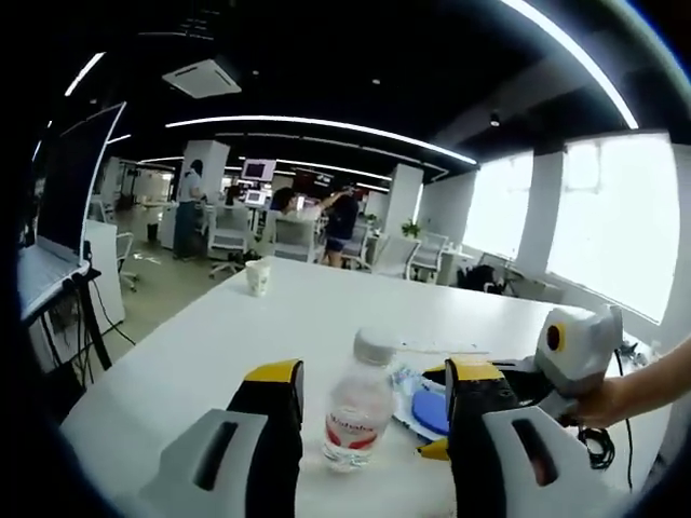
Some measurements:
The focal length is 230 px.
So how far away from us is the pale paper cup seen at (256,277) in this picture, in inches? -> 21.5 inches.
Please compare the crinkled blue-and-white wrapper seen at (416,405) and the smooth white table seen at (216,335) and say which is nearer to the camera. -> The crinkled blue-and-white wrapper.
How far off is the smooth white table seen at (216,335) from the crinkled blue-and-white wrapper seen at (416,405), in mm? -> 370 millimetres.
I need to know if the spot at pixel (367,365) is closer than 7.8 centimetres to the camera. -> No.
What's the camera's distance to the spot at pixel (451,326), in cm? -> 62.5 centimetres.
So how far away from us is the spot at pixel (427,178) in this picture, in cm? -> 584.8 centimetres.
